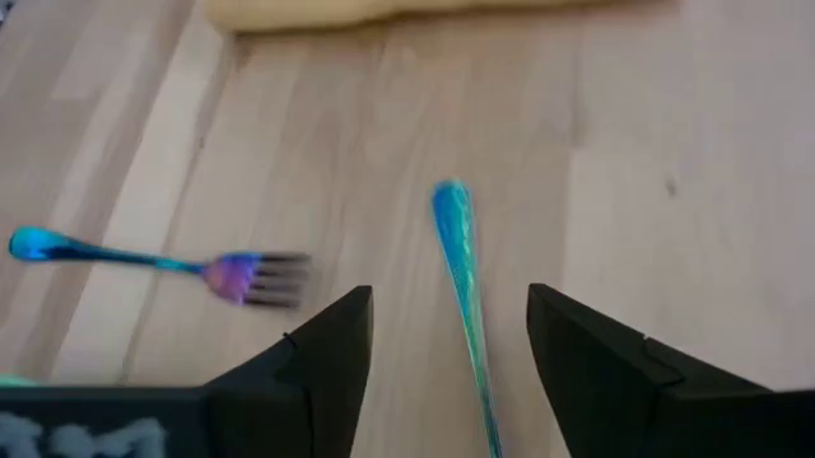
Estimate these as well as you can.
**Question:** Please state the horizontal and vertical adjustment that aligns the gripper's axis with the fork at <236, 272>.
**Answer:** left by 91 millimeters; down by 30 millimeters

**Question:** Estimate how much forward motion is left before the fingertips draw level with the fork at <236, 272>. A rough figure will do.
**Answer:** ~76 millimeters

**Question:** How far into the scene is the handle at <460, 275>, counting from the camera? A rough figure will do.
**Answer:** ~165 millimeters

